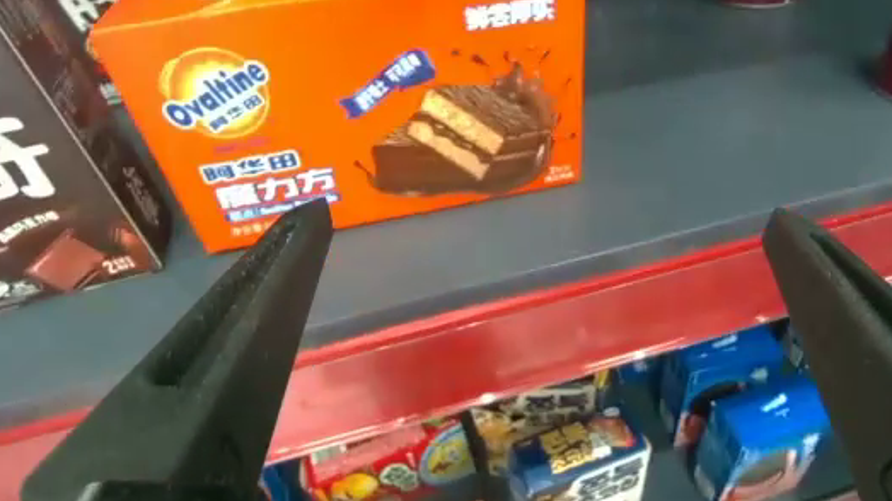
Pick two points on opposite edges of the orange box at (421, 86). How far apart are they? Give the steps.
Actual span ≈ 17.2 cm
Endpoints: (139, 127), (582, 64)
Apparent span = sqrt((582 - 139)^2 + (127 - 64)^2) = 447 px
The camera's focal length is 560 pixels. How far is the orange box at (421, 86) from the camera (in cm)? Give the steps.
Depth = focal length * actual span / apparent span = 560 * 17.2 / 447 = 21.5 cm
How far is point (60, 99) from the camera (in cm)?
19.6
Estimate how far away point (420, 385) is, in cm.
22.1
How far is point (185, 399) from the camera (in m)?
0.076
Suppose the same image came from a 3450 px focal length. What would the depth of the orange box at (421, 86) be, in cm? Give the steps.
Depth = focal length * actual span / apparent span = 3450 * 17.2 / 447 = 132.8 cm
